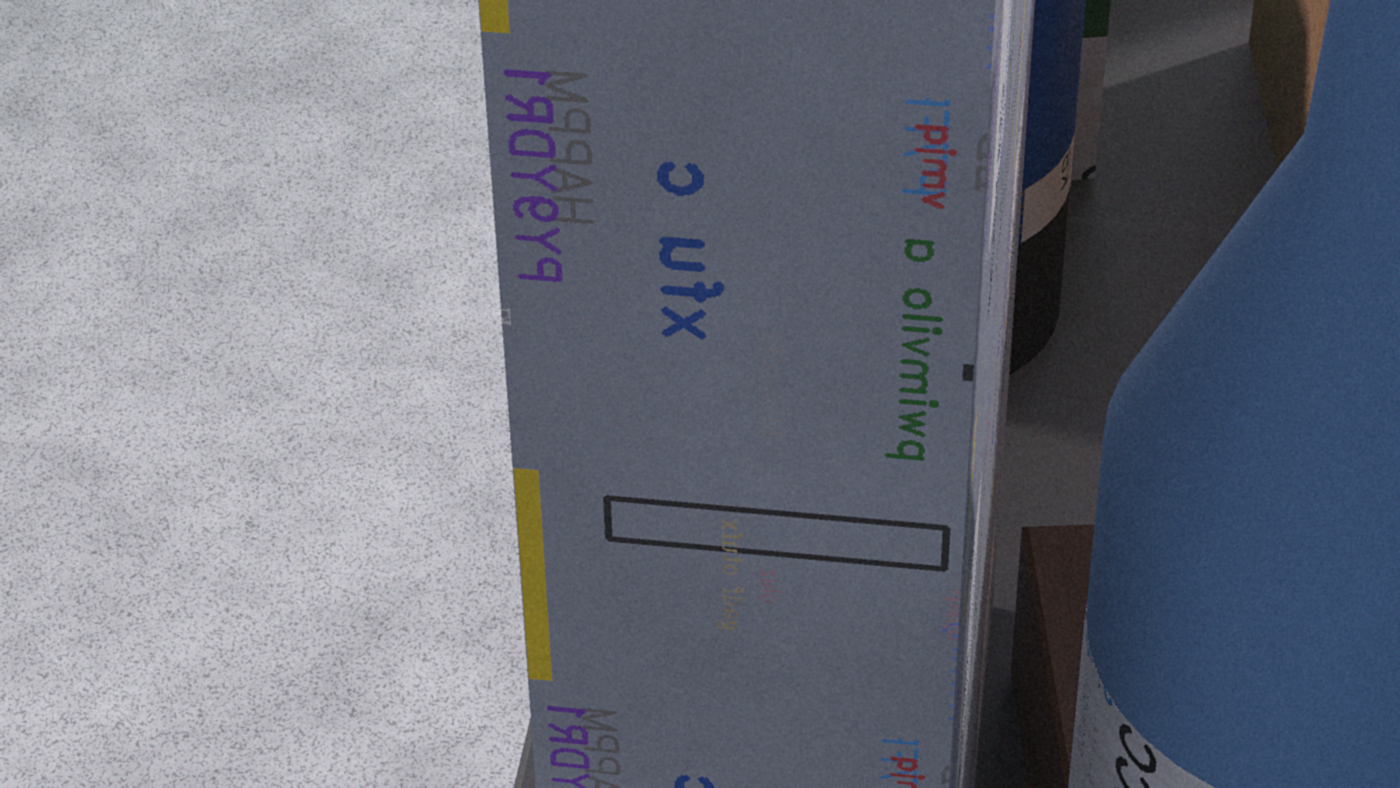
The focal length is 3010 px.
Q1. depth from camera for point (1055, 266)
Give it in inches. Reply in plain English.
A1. I'd estimate 28.4 inches.

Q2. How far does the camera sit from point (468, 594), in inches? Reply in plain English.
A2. Close to 67.0 inches.

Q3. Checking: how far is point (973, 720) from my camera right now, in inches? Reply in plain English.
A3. The depth is 21.8 inches.

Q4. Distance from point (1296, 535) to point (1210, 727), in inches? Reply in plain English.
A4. About 1.5 inches apart.

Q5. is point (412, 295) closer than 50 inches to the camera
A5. nope

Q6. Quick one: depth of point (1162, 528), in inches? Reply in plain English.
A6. Depth: 16.1 inches.

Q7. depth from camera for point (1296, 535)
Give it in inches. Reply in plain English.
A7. About 15.6 inches from the camera.

